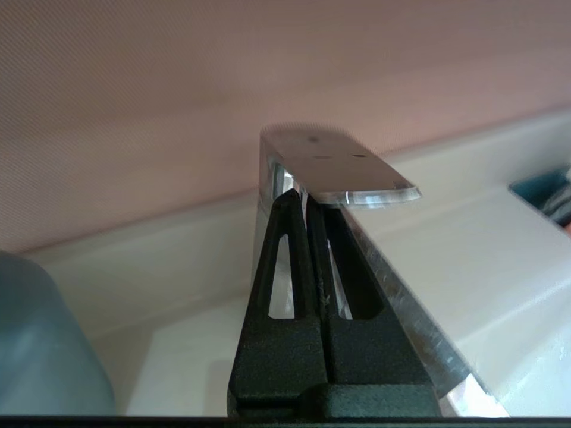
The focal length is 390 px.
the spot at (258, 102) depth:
24.8 centimetres
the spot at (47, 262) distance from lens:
22.9 centimetres
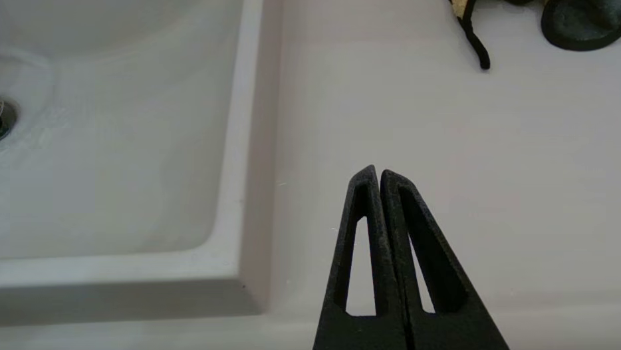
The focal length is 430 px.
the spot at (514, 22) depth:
34.5 centimetres
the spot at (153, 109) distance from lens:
37.4 centimetres
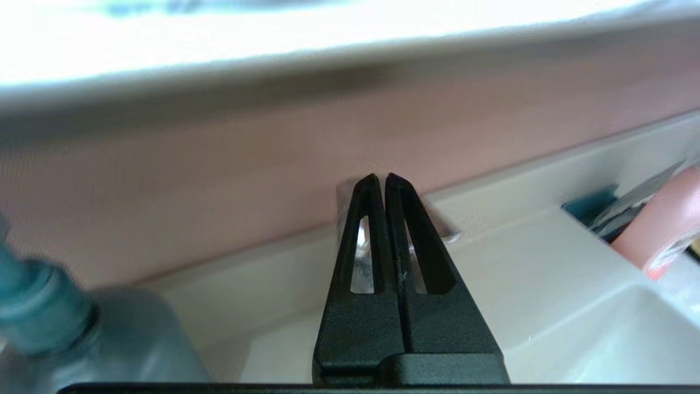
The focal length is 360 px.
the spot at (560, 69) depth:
33.6 centimetres
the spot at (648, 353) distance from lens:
34.6 centimetres
